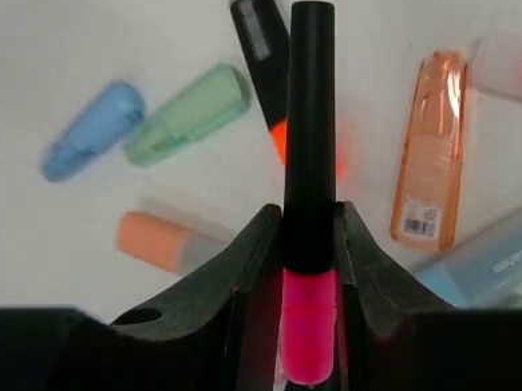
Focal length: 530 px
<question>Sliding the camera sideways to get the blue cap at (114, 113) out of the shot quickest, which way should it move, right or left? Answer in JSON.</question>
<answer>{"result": "right"}</answer>
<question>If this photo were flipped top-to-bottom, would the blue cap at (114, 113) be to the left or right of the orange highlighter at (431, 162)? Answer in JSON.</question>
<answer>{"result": "left"}</answer>
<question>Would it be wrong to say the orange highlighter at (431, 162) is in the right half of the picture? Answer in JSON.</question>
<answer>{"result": "no"}</answer>
